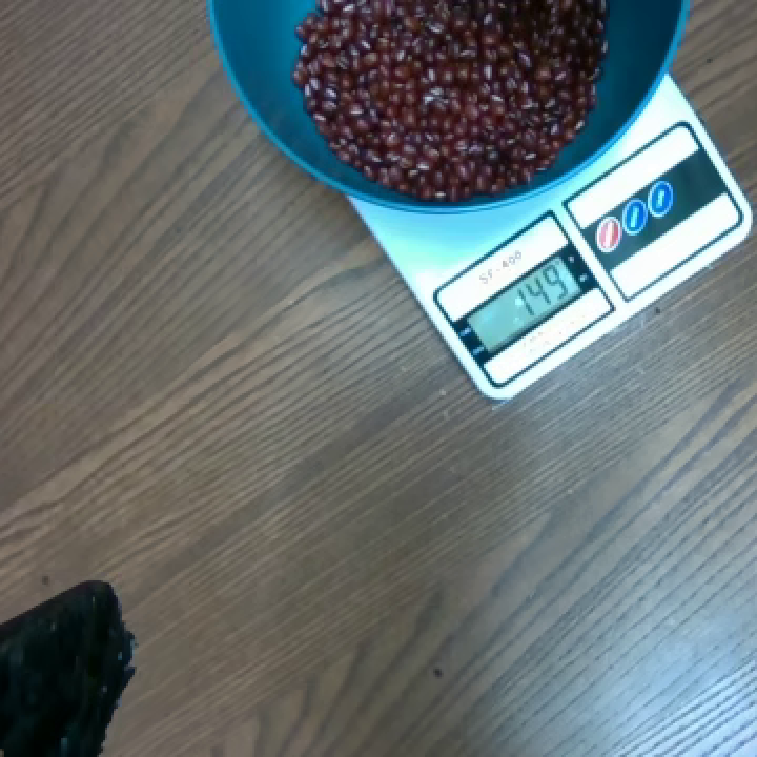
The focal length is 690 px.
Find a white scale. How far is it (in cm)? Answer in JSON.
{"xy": [530, 274], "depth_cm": 32.1}
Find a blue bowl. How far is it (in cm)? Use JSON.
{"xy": [263, 55], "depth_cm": 26.7}
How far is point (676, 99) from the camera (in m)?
0.312
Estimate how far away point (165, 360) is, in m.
0.347
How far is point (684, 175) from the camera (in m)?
0.315
